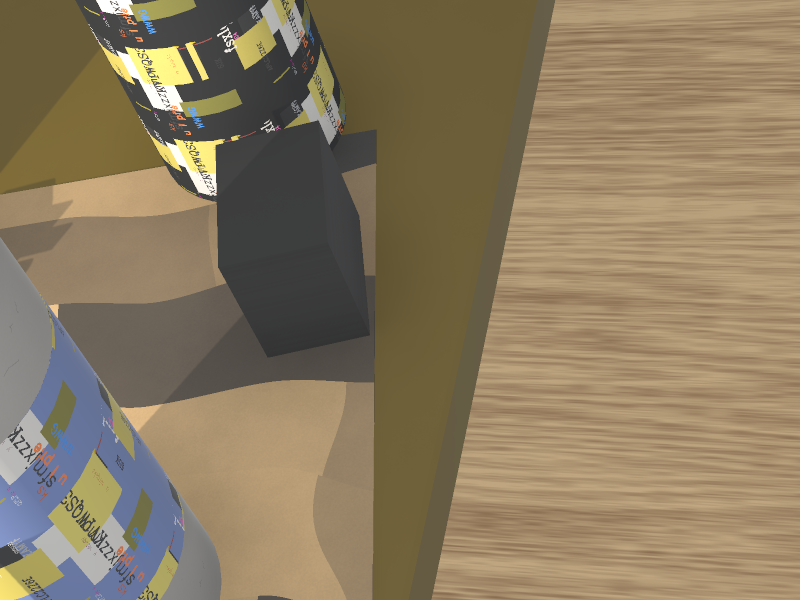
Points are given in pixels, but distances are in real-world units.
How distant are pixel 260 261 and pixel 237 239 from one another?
0.014 meters

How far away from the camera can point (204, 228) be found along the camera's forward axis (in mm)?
735

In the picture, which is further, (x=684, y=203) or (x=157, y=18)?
(x=684, y=203)

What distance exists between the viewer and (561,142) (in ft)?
5.516

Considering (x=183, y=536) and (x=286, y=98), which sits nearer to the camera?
(x=183, y=536)

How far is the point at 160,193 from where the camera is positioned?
754mm

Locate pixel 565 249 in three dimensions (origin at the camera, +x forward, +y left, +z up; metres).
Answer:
(1.602, -0.156, 0.047)

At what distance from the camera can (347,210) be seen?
2.265ft

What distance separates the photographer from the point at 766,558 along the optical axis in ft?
4.484

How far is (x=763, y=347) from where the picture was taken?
4.869 feet

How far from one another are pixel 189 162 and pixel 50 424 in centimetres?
23.0

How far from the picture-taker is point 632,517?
4.653ft

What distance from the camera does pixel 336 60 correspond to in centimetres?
77.7

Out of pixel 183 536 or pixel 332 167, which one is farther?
pixel 332 167

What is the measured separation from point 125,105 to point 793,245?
890 mm

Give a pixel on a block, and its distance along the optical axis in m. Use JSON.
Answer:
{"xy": [290, 240], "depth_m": 0.636}

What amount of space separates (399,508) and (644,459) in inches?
33.37

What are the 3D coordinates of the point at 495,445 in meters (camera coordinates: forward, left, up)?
(1.493, -0.084, -0.128)
